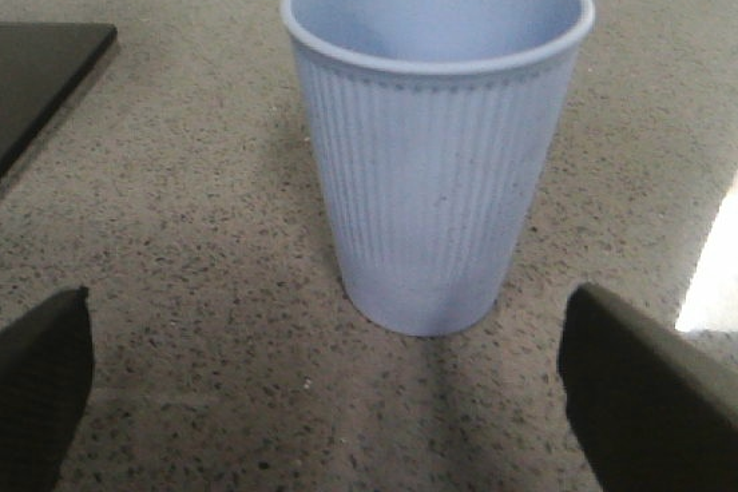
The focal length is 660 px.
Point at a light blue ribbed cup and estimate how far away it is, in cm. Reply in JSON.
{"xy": [433, 51], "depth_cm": 21.7}
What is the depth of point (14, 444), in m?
0.08
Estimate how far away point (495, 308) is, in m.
0.23
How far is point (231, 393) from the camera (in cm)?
20.3
